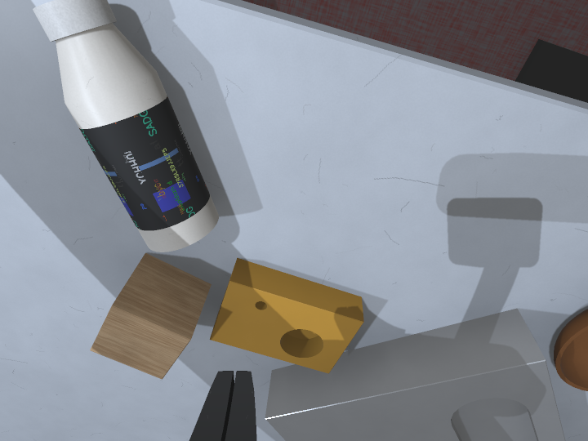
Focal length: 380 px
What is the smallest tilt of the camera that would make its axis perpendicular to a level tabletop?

34°

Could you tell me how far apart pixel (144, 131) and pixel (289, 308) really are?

15 cm

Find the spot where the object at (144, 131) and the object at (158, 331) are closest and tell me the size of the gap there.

4 cm

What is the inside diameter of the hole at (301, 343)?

3 cm

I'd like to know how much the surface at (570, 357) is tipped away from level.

43°

